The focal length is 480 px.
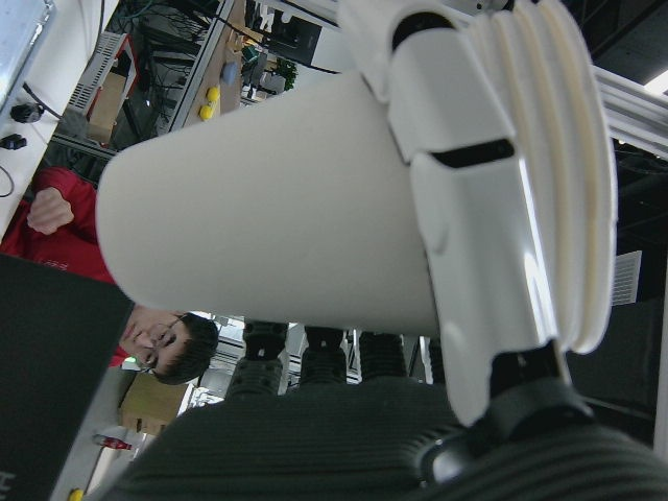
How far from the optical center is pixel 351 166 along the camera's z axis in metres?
0.103

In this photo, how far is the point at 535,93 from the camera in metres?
0.088

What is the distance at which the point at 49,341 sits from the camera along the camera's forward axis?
0.530 meters

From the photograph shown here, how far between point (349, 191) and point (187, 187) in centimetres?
4.7

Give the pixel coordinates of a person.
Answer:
(156, 346)

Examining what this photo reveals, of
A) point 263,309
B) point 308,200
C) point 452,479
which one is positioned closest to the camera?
point 452,479

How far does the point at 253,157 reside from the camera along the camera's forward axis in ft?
0.381

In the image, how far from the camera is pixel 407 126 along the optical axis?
80 millimetres

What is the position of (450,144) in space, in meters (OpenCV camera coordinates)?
(0.017, -0.017, 0.073)

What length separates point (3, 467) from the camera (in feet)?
1.592

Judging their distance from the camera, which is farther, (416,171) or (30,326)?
(30,326)

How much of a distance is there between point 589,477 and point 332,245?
0.216 ft

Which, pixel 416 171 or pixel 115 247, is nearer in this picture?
pixel 416 171

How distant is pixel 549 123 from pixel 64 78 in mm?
1218

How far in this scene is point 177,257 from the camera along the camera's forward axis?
13.5cm

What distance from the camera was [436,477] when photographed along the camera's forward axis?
0.248 feet

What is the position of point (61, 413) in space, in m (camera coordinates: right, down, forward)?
(-0.289, 0.169, 0.508)

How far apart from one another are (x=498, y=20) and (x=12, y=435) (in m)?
0.590
